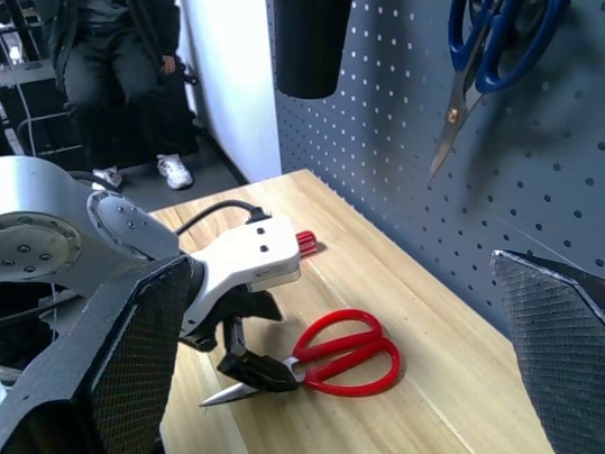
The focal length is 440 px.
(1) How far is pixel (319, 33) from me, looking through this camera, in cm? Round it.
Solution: about 39 cm
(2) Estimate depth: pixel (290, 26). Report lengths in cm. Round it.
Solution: about 40 cm
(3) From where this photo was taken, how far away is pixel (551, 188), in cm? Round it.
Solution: about 31 cm
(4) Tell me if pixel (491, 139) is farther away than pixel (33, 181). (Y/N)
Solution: Y
